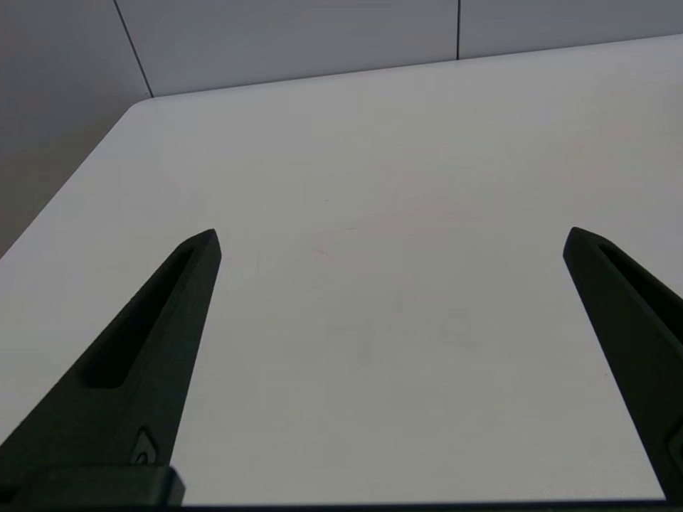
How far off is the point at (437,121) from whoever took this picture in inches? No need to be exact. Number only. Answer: 18
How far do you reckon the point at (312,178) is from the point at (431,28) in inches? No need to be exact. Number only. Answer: 12
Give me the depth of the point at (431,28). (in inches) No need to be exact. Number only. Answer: 22
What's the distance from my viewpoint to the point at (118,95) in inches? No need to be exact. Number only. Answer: 25
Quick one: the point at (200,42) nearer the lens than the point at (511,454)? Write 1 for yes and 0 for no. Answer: 0
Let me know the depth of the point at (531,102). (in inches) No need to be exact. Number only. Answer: 18
